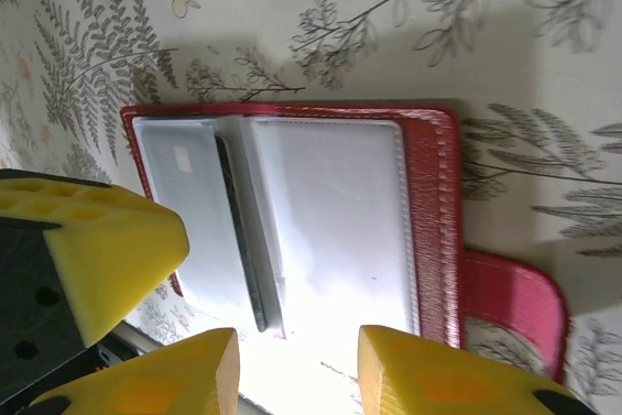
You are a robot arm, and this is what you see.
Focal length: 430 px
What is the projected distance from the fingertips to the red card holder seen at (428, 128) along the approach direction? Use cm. Roughly 2.8 centimetres
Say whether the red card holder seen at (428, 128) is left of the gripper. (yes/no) No
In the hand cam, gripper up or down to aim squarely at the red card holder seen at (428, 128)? Up
